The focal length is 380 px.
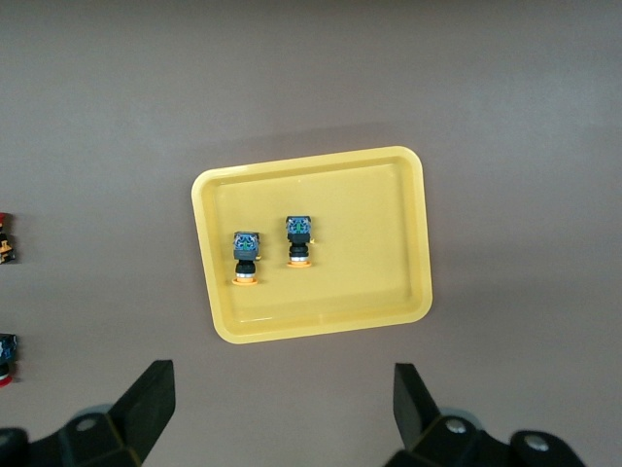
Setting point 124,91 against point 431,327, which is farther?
point 431,327

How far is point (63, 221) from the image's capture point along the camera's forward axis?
570 millimetres

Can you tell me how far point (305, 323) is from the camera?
1.918 feet

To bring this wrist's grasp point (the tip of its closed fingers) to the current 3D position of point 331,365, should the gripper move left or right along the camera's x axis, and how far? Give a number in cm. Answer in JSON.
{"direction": "right", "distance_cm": 4.1}

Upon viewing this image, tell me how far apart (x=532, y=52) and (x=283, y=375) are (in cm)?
62.0

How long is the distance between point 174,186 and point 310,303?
10.80 inches

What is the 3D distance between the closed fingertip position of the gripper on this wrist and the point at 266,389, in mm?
495

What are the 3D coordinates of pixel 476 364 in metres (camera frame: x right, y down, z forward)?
(0.267, 0.212, 0.612)

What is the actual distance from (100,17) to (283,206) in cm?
37.2

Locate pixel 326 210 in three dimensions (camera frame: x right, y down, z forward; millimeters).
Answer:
(19, -37, 573)

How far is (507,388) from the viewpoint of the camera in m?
0.618

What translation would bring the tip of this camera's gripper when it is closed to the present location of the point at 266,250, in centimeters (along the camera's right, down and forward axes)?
(-6.1, -3.6, 41.7)

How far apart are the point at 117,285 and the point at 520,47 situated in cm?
70.5

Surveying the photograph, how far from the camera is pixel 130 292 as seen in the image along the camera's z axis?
23.17 inches

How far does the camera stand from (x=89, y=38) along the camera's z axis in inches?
20.98

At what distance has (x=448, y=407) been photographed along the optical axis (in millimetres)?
622

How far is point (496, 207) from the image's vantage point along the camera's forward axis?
57.5 cm

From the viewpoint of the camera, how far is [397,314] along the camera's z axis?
57.8cm

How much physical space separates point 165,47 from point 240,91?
0.404ft

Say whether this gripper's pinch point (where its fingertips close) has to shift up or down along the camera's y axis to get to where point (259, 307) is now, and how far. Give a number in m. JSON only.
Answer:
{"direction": "down", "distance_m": 0.055}

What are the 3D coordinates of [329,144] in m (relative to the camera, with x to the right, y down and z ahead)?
(0.025, -0.134, 0.558)

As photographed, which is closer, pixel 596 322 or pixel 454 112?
pixel 454 112

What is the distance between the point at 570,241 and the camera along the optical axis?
584 mm

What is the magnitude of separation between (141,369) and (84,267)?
0.187 m
